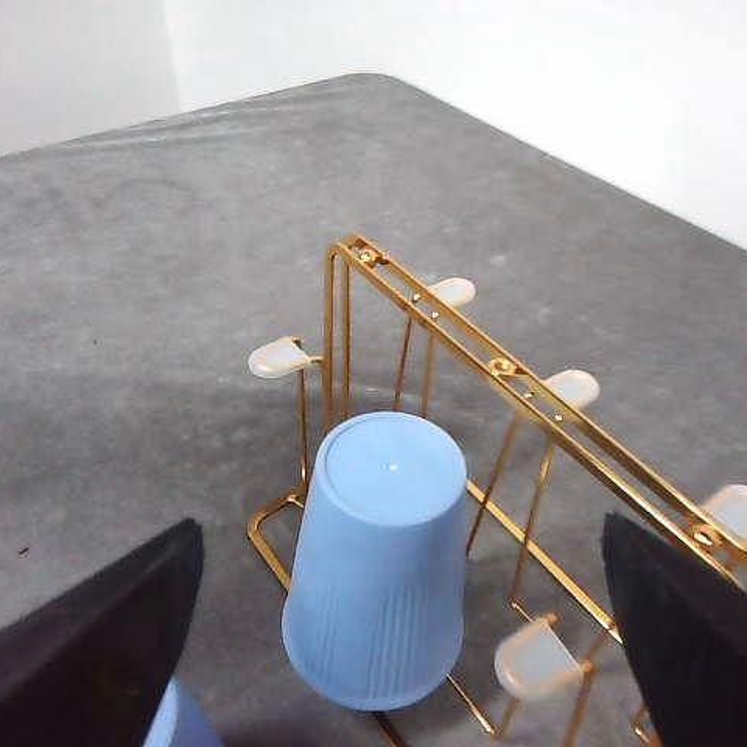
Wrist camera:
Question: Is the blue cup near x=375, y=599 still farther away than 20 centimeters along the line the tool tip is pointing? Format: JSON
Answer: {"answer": false}

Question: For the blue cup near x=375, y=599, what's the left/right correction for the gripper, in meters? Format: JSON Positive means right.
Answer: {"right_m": -0.01}

